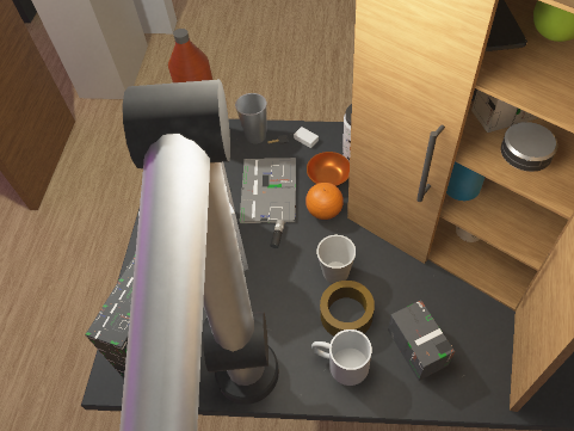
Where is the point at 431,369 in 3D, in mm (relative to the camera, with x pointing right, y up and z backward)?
(266, -283, -1021)

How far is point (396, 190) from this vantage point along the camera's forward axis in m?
1.07

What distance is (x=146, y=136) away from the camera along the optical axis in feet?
1.92

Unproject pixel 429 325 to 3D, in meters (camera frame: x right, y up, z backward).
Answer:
(0.264, -0.203, -1.029)

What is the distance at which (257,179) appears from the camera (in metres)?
1.33

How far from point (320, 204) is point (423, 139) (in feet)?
1.14

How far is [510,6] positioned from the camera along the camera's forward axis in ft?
2.91

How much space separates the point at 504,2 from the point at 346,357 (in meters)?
0.69

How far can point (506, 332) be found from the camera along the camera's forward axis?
1.09 metres

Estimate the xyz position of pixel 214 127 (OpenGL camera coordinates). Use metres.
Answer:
(-0.073, 0.090, -0.582)

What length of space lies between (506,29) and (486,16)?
0.18 meters

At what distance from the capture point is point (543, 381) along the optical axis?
86.1cm

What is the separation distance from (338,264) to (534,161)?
47.0 centimetres

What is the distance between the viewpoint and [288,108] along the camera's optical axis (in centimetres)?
275.0

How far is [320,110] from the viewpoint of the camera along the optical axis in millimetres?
2728

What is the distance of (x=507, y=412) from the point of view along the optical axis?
100.0cm
